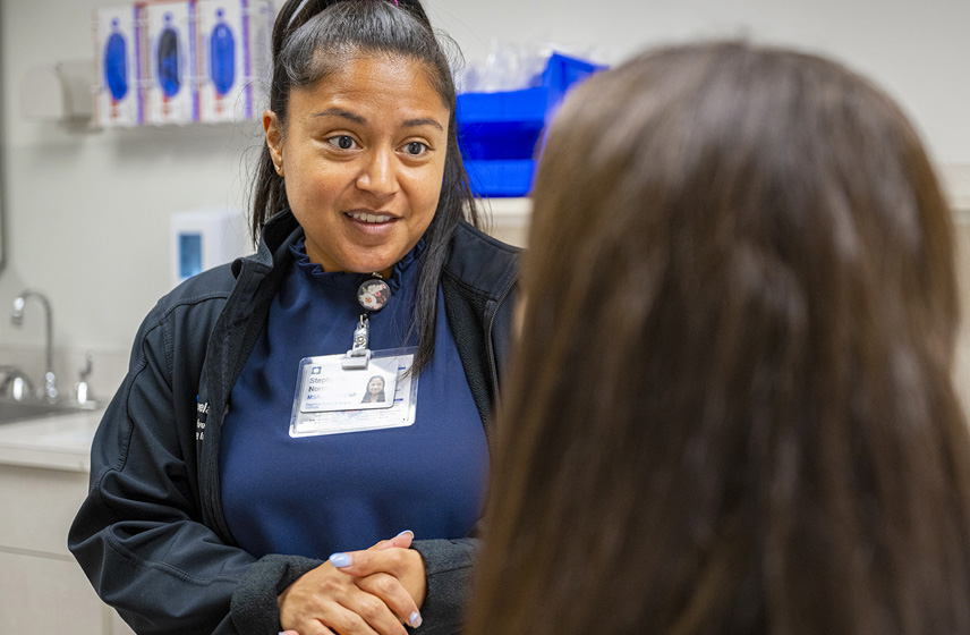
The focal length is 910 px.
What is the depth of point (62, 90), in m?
3.164
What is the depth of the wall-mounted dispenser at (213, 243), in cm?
295.5
